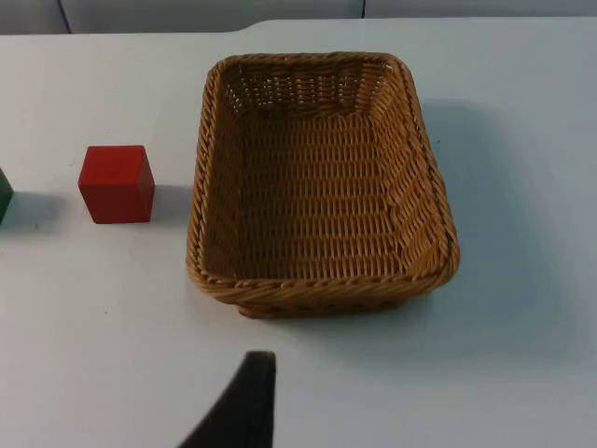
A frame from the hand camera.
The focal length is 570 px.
The spot at (274, 87) has a depth from the camera of 59.3 cm.
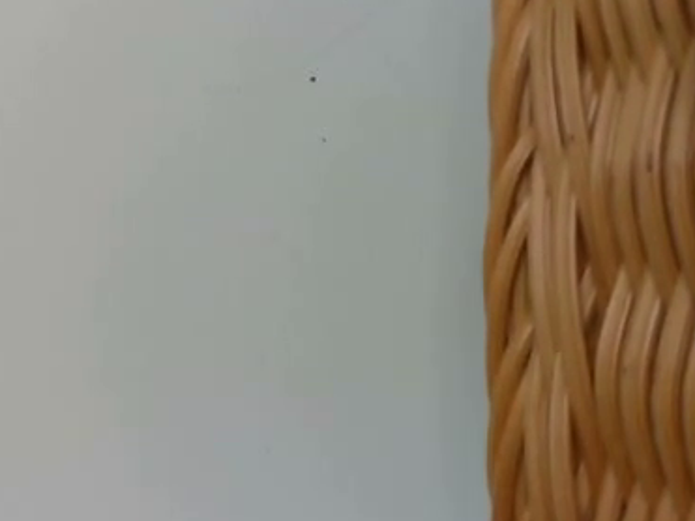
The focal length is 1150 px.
The spot at (210, 431) has a depth from the camera of 29.3 cm.
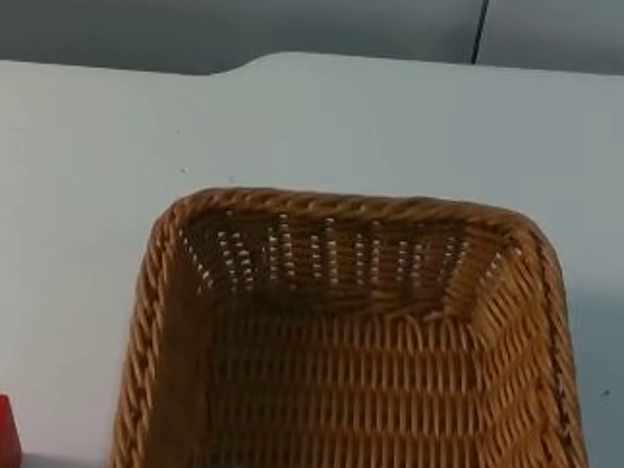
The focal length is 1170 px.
The spot at (389, 360) has a depth from the camera of 60.0 cm.
